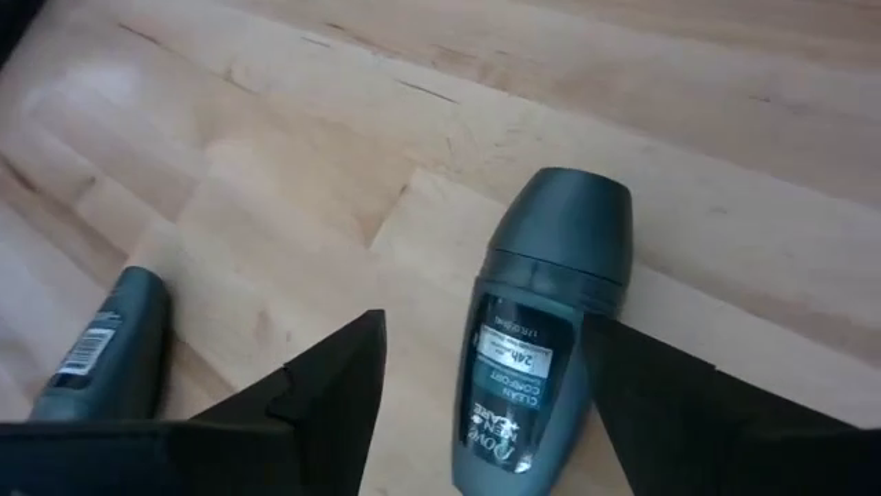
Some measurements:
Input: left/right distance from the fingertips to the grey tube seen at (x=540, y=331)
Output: Right: 0.6 in.
